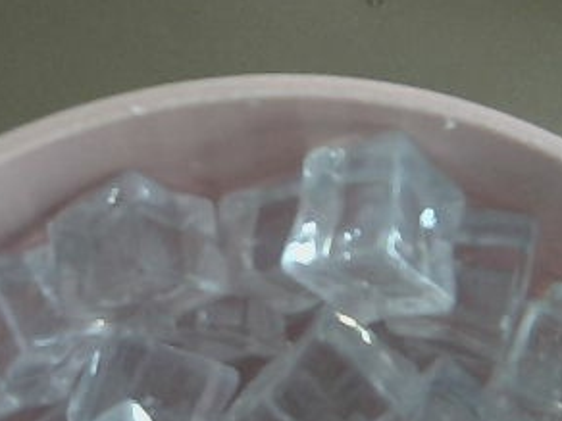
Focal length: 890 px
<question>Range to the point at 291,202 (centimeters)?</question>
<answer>Depth: 15.4 centimeters.</answer>
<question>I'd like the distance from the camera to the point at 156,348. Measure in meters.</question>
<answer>I'd estimate 0.161 meters.</answer>
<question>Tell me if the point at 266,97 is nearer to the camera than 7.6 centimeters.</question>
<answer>no</answer>
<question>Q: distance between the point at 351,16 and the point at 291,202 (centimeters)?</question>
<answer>Roughly 10.5 centimeters.</answer>
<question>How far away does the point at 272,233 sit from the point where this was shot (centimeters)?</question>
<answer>Around 15.4 centimeters.</answer>
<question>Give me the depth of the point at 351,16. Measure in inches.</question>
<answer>Estimated at 9.6 inches.</answer>
